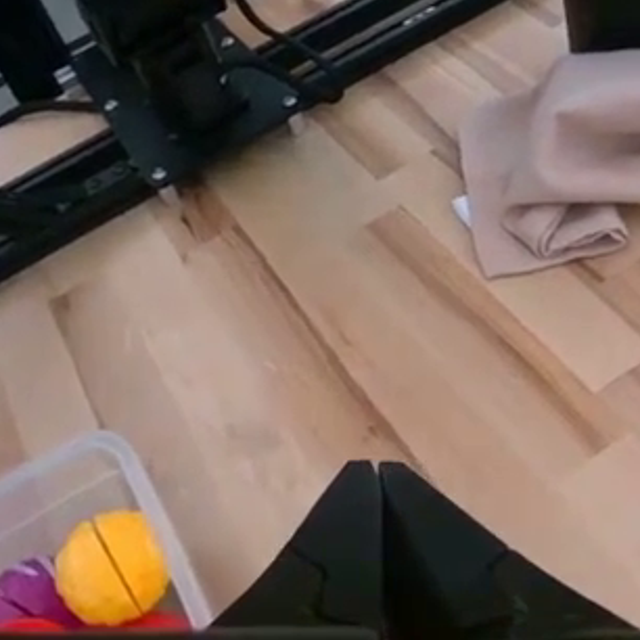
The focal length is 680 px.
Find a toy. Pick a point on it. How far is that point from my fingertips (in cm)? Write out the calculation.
Where the fingertips would meet: pixel (387, 489), depth ≈ 10.9 cm
Toy: pixel (21, 597), depth ≈ 29.1 cm
Ahead = object depth - fingertip depth = 29.1 - 10.9 = 18.2 cm
Right of the fingertips ≈ -13.9 cm
Down from the fingertips ≈ 7.8 cm
Total distance = √(ahead² + right² + down²) = √(18.2² + (-13.9)² + 7.8²) = 24.2 cm
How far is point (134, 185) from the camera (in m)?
0.494
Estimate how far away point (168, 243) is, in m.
0.472
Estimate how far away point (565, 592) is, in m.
0.066
